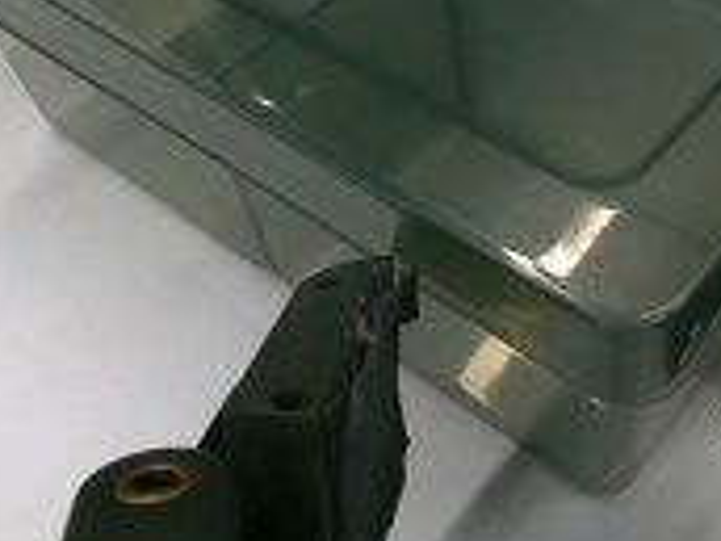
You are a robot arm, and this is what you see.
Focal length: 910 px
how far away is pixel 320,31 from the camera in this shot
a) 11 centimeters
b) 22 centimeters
a) 11 centimeters
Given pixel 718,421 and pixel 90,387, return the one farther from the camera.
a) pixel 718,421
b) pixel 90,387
b) pixel 90,387
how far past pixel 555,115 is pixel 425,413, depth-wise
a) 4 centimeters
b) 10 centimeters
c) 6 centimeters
a) 4 centimeters
